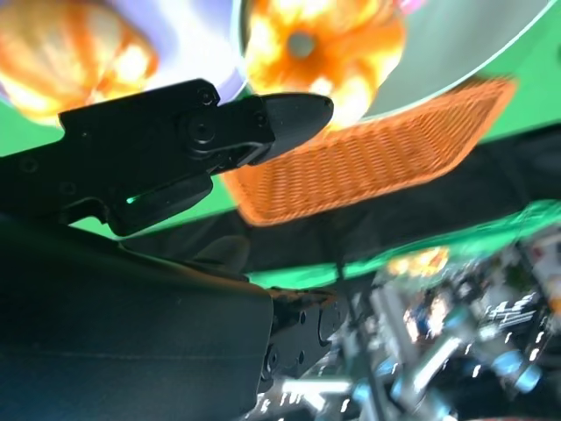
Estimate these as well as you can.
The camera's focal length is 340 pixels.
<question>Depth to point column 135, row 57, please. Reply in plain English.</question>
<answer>The distance between the lens and point column 135, row 57 is 24.0 centimetres.</answer>
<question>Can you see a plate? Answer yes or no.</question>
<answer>Yes</answer>
